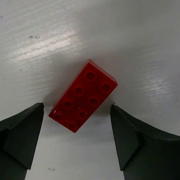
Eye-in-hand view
The distance from the camera to the surface at [36, 138] is 129 millimetres.
The red lego @ [84, 95] is at a depth of 129 millimetres.
From the surface at [147, 47] to the red lego @ [84, 95] it is 71 millimetres.
The depth of the surface at [147, 47] is 133 millimetres.
The distance of the surface at [36, 138] from the surface at [2, 52] is about 88 millimetres.
The vector from the surface at [138, 53] to the surface at [90, 173] has a length of 156 millimetres.
Seen from the camera, of the surface at [2, 52] and the surface at [90, 173] the further one is the surface at [90, 173].
